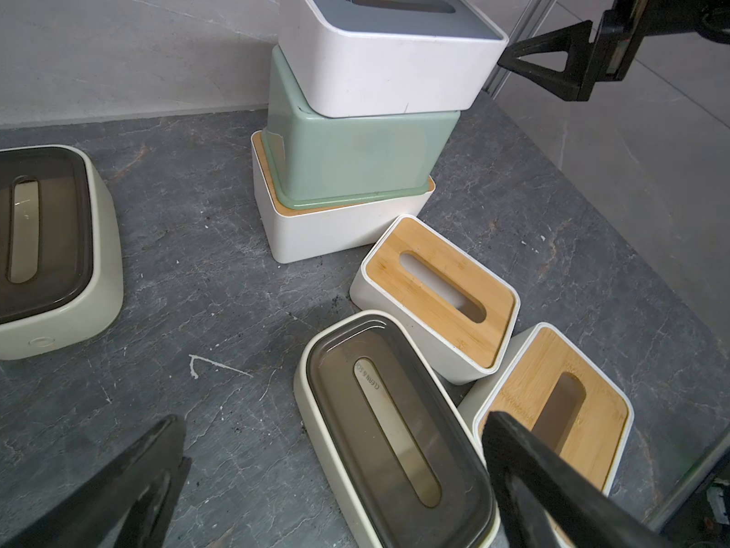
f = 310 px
1. Tell me whether pixel (309,404) is closer to the camera than pixel (153,156).
A: No
B: Yes
B
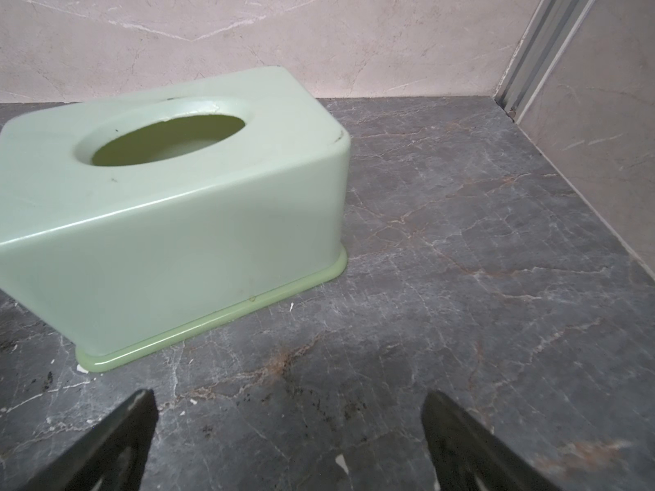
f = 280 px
2. Tell me whether pixel (145,363) is closer to the camera than pixel (565,302).
A: Yes
B: No
A
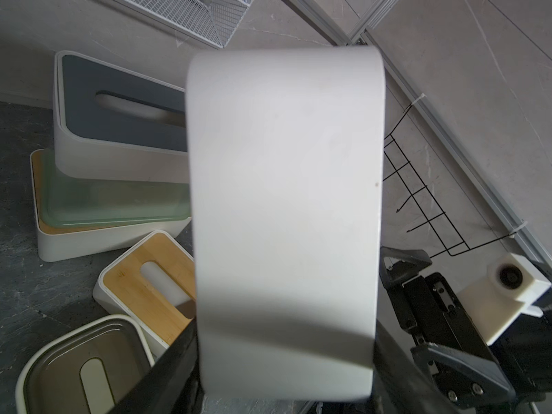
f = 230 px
3. Tell me whether pixel (424,265) is closer to the camera than pixel (247,250).
A: No
B: Yes
A
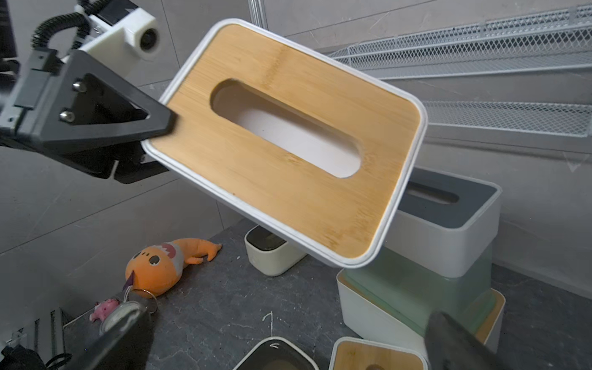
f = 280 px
4. Tell me whether pixel (142,128) is closer to the camera than pixel (97,266).
A: Yes
B: No
A
